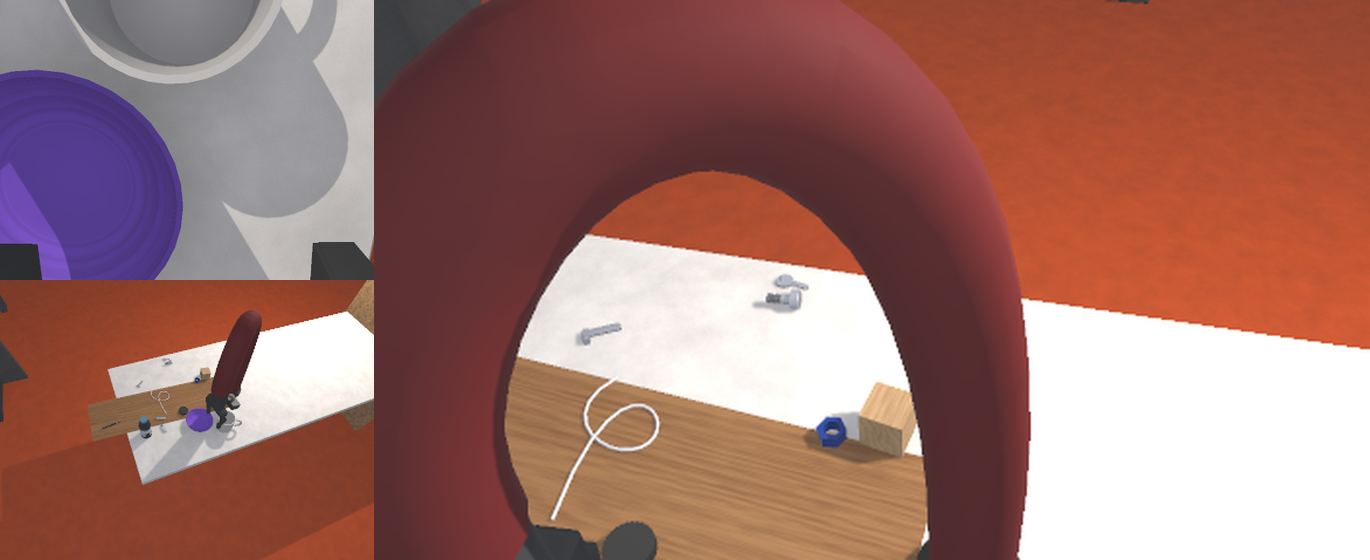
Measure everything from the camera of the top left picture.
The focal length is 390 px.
the mug located at (169, 5) → the bowl located at (63, 187) length: 11 cm
point (202, 3) camera depth: 20 cm
the mug located at (169, 5) range from camera: 20 cm
viewer distance to point (40, 157): 22 cm
the bowl located at (63, 187) depth from viewpoint: 22 cm
